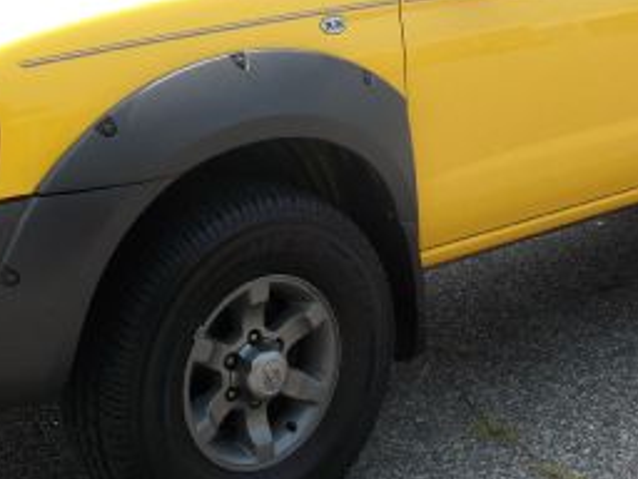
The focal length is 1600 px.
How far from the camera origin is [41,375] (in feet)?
11.0

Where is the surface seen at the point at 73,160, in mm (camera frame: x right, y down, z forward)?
(-508, -163, 3317)

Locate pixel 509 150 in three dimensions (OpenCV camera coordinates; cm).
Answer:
(51, -23, 423)

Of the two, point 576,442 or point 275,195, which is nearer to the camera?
point 275,195

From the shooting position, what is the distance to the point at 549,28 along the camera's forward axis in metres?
4.24

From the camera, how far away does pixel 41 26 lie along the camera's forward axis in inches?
133

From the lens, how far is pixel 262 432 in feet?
12.3

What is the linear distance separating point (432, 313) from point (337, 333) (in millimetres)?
1669

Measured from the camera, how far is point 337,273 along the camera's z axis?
3765 millimetres

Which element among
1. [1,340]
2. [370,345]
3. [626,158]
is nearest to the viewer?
[1,340]

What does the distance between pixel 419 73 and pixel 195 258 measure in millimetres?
839

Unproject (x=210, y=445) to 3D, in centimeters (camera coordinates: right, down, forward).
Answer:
(-24, 46, 367)

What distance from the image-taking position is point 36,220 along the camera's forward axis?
3268 millimetres

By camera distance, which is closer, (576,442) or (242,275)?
(242,275)

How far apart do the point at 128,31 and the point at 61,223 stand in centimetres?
46

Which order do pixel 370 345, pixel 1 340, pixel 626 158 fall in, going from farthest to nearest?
pixel 626 158 > pixel 370 345 > pixel 1 340

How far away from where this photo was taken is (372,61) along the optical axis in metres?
3.85

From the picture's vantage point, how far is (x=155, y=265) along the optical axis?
3453mm

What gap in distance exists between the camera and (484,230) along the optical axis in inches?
169

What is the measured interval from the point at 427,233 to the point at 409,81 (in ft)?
1.36

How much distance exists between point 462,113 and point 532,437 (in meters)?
0.93

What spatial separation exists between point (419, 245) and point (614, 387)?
3.25 ft

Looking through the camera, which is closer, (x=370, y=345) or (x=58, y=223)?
(x=58, y=223)
